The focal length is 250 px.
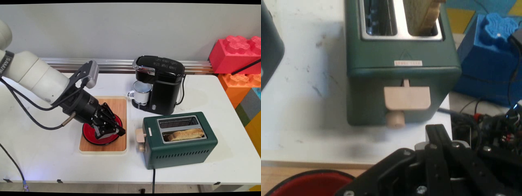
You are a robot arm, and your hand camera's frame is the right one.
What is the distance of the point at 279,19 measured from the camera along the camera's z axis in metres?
0.45

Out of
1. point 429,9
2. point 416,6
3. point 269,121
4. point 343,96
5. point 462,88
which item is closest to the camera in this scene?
point 429,9

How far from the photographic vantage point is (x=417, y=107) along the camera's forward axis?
0.26 meters

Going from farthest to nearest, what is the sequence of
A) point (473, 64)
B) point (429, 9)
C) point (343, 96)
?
1. point (473, 64)
2. point (343, 96)
3. point (429, 9)

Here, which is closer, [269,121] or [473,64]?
[269,121]

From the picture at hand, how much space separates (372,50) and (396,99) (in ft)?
0.20

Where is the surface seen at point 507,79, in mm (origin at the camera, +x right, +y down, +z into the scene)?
(412, -67, 887)

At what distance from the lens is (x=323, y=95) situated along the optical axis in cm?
40.0

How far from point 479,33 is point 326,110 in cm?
65.5

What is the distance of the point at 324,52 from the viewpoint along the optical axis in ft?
1.43

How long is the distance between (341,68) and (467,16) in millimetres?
866

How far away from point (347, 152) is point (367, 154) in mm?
29

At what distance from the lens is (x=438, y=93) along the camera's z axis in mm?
307

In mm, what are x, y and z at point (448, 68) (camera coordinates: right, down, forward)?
(62, -32, 267)

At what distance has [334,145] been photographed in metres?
0.37

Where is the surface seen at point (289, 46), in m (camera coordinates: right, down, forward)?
(-0.177, -0.088, 0.430)

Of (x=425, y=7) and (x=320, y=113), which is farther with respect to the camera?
(x=320, y=113)

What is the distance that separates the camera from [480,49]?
2.727 ft

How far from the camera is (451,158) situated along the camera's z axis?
0.13 meters

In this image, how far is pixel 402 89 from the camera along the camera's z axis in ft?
0.86

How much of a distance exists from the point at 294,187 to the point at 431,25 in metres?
0.24

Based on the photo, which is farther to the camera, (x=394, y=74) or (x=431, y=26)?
(x=431, y=26)

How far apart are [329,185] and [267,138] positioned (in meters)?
0.13
